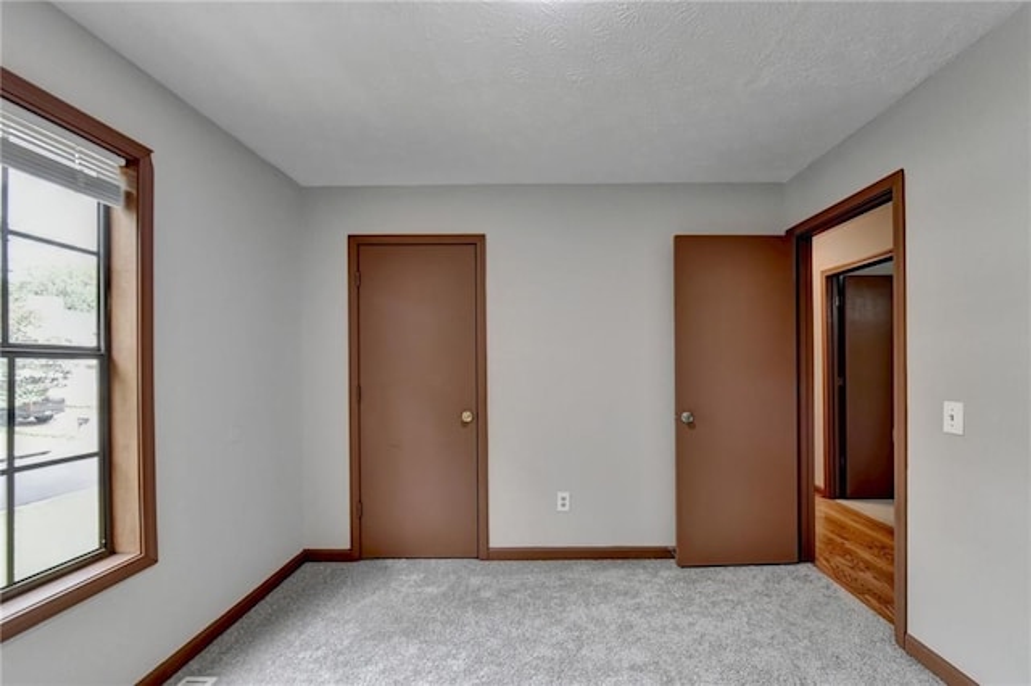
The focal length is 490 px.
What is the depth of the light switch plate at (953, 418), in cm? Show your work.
Endpoints: (953, 400), (953, 434)
True size ≈ 13.1 cm
Size in the image = 434 - 400 = 34 px
Distance from the camera = focal length × true size / size in the image = 490 × 13.1 / 34 = 188.8 cm
